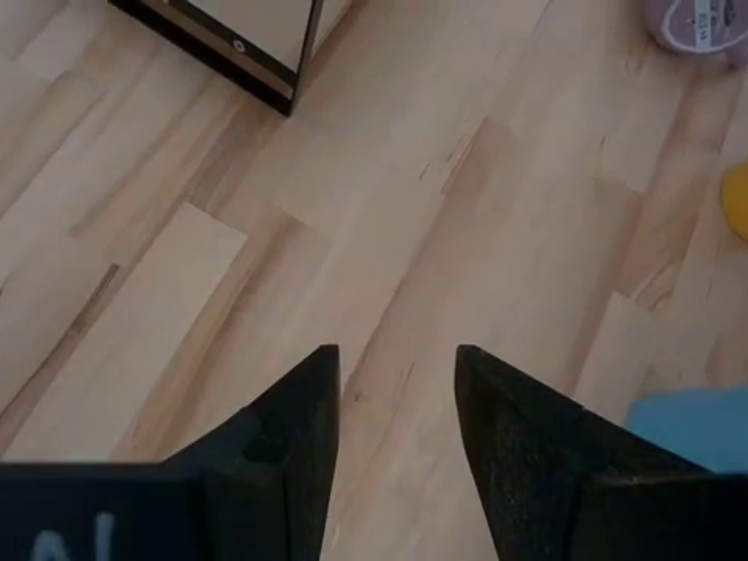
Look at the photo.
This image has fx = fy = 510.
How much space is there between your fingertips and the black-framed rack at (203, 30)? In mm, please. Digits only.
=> 248
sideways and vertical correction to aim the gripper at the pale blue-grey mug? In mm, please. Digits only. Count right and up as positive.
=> +179, -107
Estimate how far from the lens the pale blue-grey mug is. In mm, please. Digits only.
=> 252
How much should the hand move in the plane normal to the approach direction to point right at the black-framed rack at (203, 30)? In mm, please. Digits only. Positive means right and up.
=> -97, +93
